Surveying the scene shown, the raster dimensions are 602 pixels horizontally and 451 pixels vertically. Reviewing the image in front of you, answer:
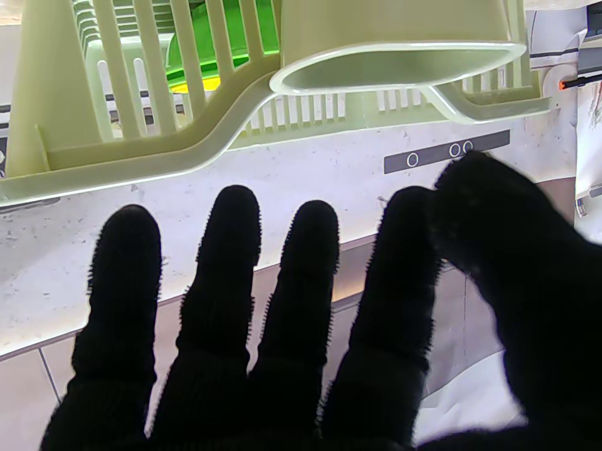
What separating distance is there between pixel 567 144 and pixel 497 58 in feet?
3.131

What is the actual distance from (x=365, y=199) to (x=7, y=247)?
1.967 feet

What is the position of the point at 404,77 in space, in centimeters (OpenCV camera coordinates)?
(6.8, -9.9, 23.4)

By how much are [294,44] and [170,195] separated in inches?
16.52

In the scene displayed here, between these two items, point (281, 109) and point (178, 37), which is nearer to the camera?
point (178, 37)

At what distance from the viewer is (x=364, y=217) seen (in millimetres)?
709

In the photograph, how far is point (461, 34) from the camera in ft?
0.547

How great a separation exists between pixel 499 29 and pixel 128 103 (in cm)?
19.2

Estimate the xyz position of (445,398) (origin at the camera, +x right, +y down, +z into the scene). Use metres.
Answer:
(0.389, 0.470, 0.970)

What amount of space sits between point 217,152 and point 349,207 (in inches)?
20.33

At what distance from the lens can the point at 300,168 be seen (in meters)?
0.619

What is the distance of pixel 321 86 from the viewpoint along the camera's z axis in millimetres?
206

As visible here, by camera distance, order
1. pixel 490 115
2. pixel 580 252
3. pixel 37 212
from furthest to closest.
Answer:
pixel 37 212 > pixel 490 115 > pixel 580 252

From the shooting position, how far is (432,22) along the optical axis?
0.162m

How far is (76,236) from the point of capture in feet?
1.560

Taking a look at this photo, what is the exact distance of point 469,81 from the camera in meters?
0.279

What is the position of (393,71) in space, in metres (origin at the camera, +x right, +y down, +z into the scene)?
(0.060, -0.101, 0.231)

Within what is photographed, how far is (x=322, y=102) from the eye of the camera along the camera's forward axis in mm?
514

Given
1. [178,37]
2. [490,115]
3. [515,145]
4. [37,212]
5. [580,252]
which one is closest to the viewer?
[580,252]

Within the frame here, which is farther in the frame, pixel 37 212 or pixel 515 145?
pixel 515 145

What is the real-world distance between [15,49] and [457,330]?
3.500 ft

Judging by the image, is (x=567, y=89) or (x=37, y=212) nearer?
(x=37, y=212)

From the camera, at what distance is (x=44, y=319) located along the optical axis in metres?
0.477
